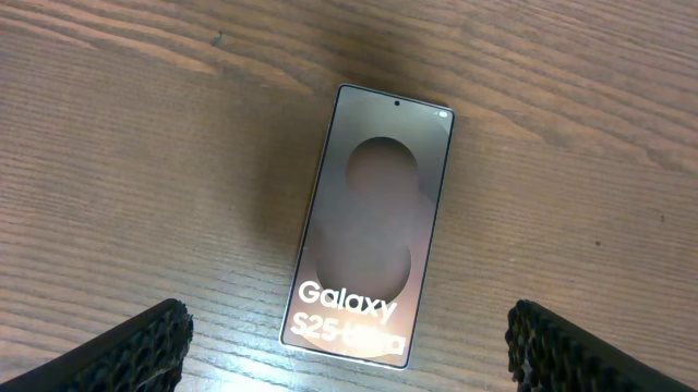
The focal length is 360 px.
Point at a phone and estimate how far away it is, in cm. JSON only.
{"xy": [350, 319], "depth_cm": 20.5}
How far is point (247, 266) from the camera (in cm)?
21.2
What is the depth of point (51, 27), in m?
0.214
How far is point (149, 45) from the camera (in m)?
0.219
